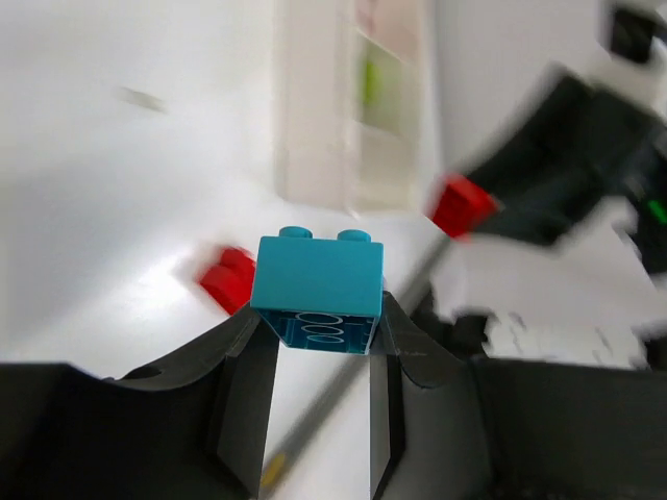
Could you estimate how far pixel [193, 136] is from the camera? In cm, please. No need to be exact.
Around 33 cm.
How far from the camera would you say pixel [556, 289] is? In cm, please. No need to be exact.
Around 87 cm.
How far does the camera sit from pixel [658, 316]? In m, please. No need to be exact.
Around 0.79 m.
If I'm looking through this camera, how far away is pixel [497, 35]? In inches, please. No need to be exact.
Around 27 in.
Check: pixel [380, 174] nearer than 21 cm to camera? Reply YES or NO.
NO.
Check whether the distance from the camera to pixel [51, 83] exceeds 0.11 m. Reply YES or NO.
YES.
